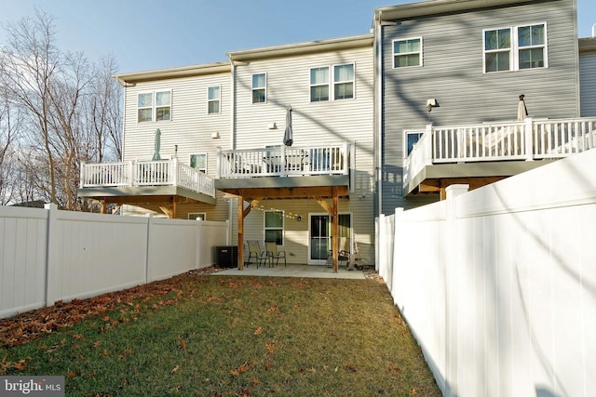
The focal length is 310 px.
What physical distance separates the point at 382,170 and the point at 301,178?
3.19 m

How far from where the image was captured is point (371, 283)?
24.9 ft

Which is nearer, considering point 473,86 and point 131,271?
point 131,271

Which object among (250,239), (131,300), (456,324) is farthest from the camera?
(250,239)

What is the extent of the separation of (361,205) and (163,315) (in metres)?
7.83

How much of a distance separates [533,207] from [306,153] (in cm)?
805

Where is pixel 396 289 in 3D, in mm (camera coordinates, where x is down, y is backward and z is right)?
(1610, -5473, 1733)

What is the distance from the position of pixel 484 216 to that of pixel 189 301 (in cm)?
500

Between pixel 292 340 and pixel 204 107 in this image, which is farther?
pixel 204 107

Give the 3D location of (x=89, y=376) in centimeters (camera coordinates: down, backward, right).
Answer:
(155, -271, -182)

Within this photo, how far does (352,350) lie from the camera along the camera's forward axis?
3393mm

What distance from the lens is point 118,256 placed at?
252 inches

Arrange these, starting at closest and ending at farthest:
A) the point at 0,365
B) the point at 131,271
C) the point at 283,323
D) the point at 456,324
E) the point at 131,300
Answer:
the point at 456,324 → the point at 0,365 → the point at 283,323 → the point at 131,300 → the point at 131,271

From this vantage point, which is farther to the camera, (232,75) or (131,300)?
(232,75)

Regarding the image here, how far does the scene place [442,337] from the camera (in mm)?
2533

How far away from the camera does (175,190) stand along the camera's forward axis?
1005cm

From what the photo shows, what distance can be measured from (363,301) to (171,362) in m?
3.54

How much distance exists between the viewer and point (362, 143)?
1102 cm

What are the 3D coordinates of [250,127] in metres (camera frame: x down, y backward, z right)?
(-2.75, -12.05, -1.83)

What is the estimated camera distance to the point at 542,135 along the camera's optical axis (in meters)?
6.71

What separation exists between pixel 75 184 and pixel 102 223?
51.4 ft

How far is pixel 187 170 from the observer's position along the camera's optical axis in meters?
10.9

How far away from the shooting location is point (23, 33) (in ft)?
48.0
